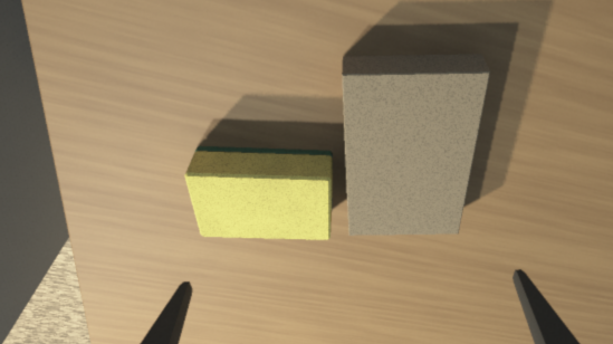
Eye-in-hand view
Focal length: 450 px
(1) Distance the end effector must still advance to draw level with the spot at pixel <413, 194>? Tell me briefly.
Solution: Still 19.1 centimetres.
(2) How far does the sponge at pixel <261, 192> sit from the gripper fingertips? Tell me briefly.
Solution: I estimate 23.6 centimetres.
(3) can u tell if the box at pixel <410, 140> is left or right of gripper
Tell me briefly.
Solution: Should be right.
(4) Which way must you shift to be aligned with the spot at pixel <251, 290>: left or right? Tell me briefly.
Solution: Confirmed: left.
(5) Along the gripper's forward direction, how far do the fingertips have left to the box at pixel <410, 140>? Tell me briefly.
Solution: 19.0 centimetres along the approach axis.
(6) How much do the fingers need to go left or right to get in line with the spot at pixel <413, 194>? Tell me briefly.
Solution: 5.3 centimetres right, roughly.
